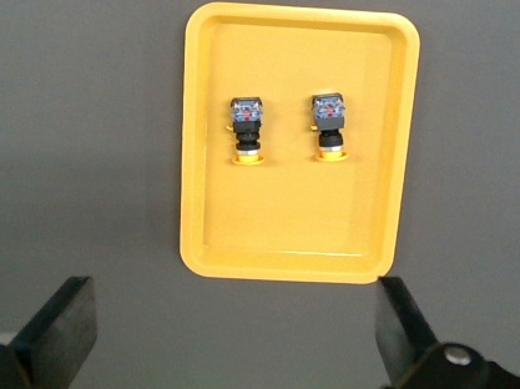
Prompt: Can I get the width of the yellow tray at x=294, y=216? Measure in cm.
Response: Approximately 26.2 centimetres.

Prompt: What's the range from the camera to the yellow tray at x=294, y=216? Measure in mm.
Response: Approximately 617 millimetres.

